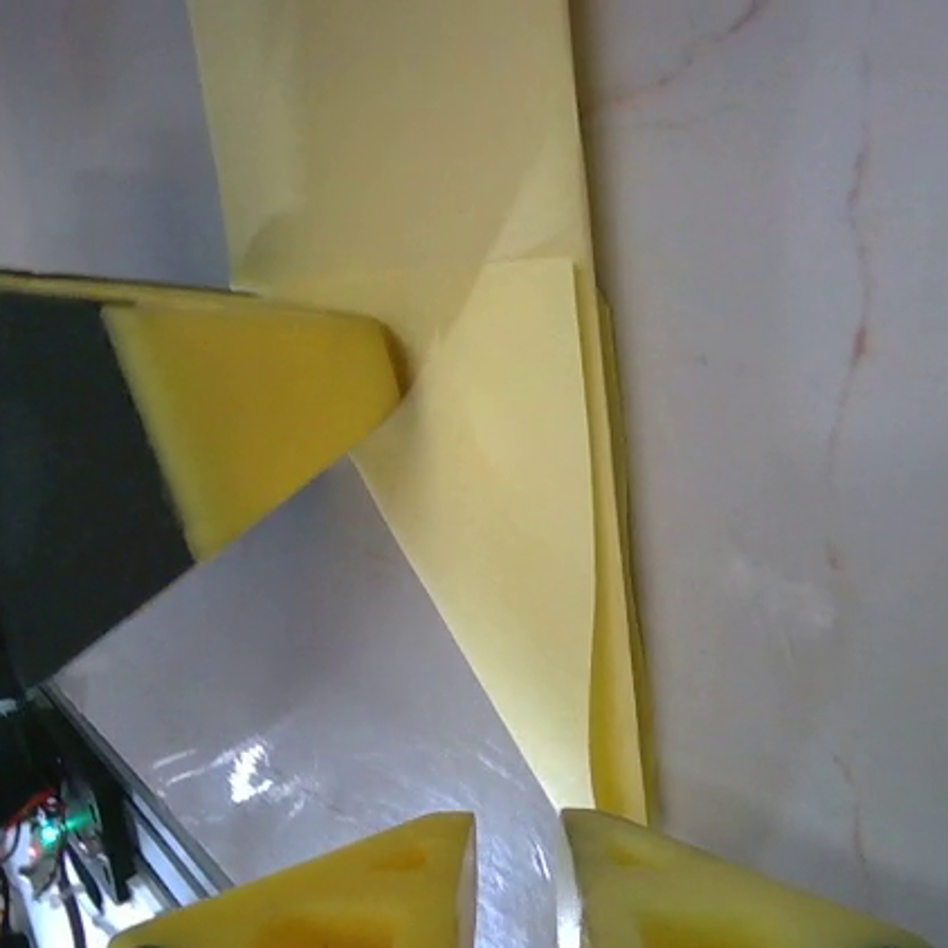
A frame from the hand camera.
move needed by the fingertips to reach the yellow paper at [398, 140], gripper frame
Give it in metres. A rough figure will do. Use signs: + is left and up and forward.
0.02, 0.07, 0.07
